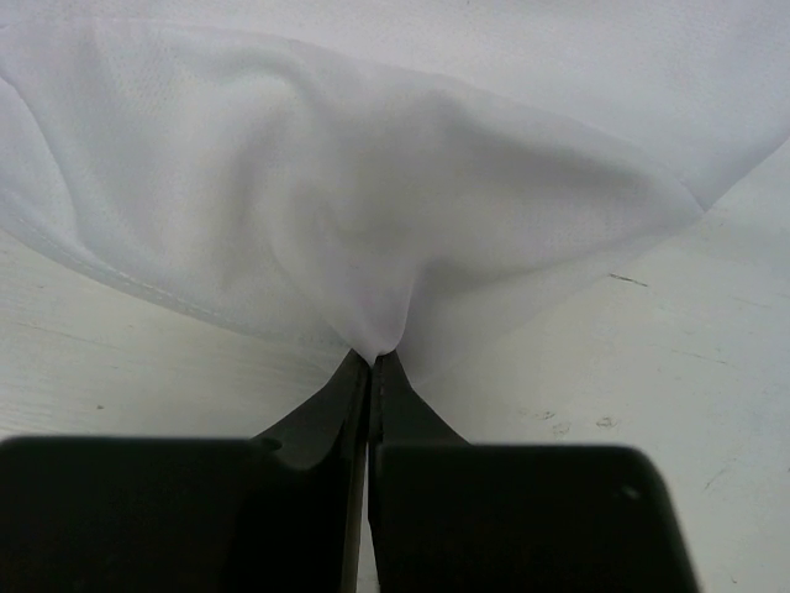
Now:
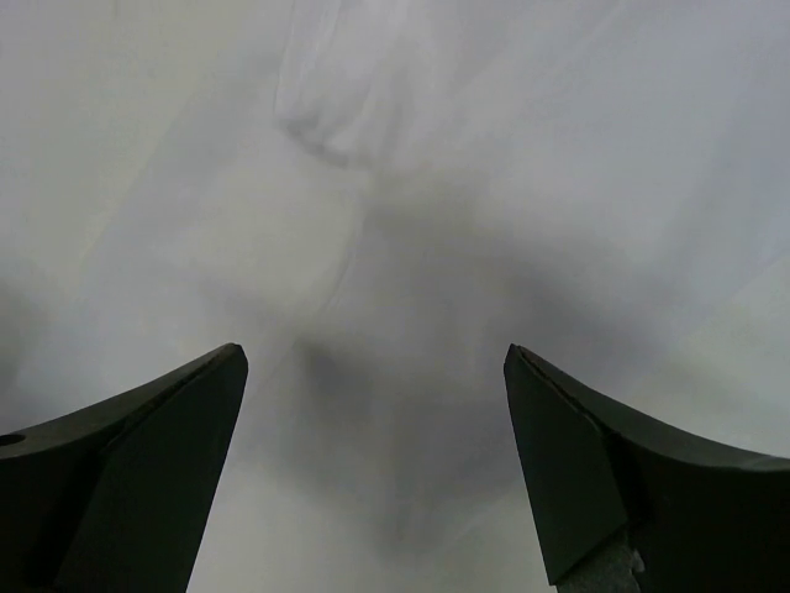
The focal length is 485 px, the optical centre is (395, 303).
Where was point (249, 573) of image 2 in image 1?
out of view
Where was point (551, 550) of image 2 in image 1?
on the gripper
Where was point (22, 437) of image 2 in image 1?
on the gripper
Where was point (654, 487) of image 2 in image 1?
on the gripper
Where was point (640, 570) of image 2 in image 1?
on the gripper
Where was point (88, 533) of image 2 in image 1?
on the gripper
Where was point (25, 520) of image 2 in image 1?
on the gripper
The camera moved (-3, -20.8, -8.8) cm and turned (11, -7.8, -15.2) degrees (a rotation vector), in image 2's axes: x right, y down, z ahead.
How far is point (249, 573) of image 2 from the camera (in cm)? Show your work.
Match in image 1: out of view, so can't triangulate
Depth: about 23.6 cm
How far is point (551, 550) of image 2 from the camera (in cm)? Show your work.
Match in image 1: it moves with the camera, so can't triangulate
Depth: about 10.8 cm
